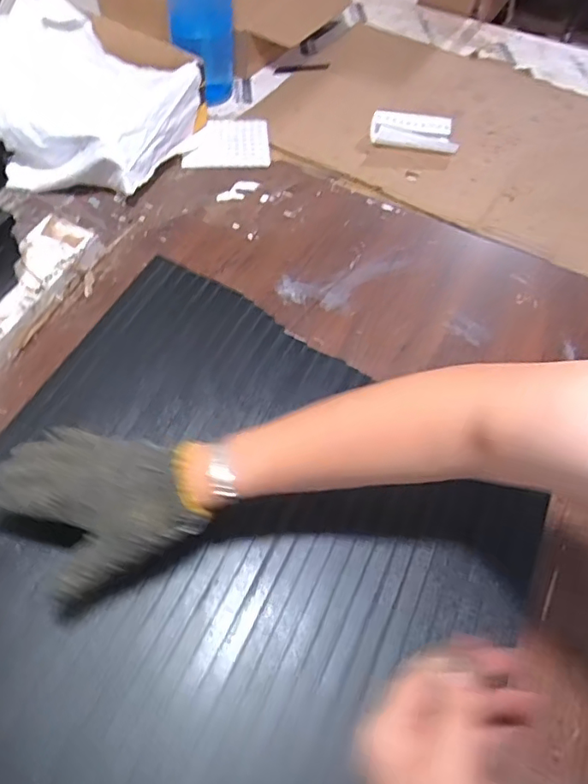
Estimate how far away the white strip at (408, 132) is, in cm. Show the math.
Opposite edges: (369, 134), (458, 146)
Actual size ~ 14.1 cm
Apparent size = sqrt((458 - 369)**2 + (146 - 134)**2) = 90 px
Focal length ~ 560 px
Distance from the camera = focal length * actual size / apparent size = 560 * 14.1 / 90 = 87.7 cm
